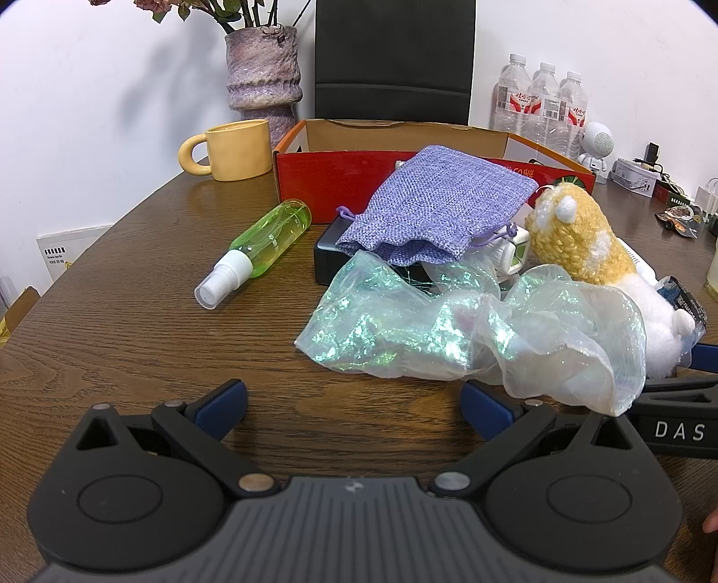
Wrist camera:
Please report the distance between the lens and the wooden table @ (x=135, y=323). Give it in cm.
About 19.5 cm
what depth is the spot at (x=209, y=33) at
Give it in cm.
About 45.7 cm
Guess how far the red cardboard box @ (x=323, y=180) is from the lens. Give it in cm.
About 26.3 cm
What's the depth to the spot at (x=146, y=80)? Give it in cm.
About 49.9 cm
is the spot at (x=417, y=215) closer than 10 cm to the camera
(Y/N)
N
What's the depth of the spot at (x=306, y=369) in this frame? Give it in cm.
About 17.0 cm
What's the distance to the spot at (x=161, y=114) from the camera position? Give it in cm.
About 55.4 cm
